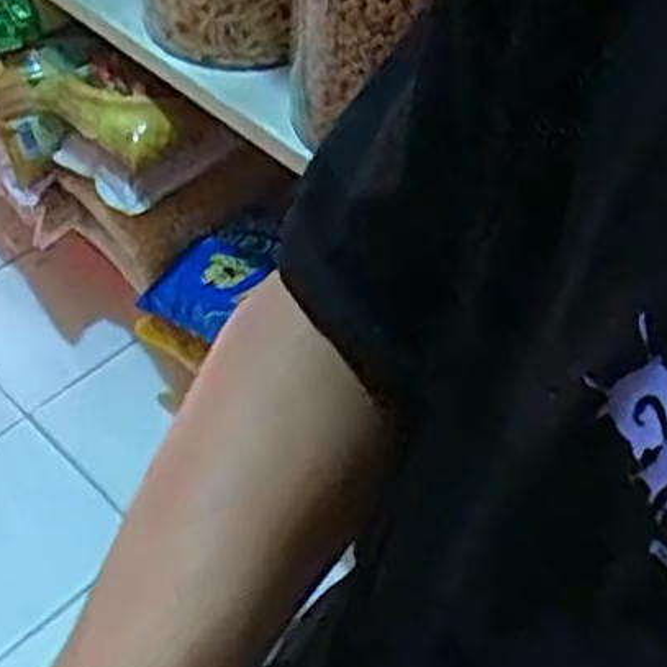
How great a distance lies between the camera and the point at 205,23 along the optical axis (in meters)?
1.26

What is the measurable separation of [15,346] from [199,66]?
2.647ft

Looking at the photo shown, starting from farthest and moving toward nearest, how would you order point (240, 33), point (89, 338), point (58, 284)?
point (58, 284) > point (89, 338) > point (240, 33)

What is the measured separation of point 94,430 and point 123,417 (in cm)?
5.1

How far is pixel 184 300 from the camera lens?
1486 millimetres

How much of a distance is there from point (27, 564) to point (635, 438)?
1423 mm

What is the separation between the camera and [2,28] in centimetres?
148.1

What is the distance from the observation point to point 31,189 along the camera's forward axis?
153.8 cm

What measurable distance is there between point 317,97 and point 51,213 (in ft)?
2.15

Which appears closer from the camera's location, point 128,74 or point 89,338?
point 128,74

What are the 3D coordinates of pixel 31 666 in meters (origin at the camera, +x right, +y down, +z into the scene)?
(-0.402, 0.440, 1.458)

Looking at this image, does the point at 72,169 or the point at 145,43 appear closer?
the point at 145,43

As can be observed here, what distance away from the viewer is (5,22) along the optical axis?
1476mm

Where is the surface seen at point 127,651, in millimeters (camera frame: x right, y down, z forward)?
(-55, 85, 294)

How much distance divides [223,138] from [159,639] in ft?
4.08

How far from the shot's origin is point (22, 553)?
5.129 ft

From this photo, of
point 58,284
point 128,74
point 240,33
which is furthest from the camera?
point 58,284

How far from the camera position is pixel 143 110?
1.38 metres

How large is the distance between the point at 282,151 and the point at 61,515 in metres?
0.67

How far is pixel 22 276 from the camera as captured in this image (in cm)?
192.7

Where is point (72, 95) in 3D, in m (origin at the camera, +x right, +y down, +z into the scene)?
(-0.355, -0.323, 1.428)

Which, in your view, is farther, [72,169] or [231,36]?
[72,169]

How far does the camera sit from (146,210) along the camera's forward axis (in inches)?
57.61
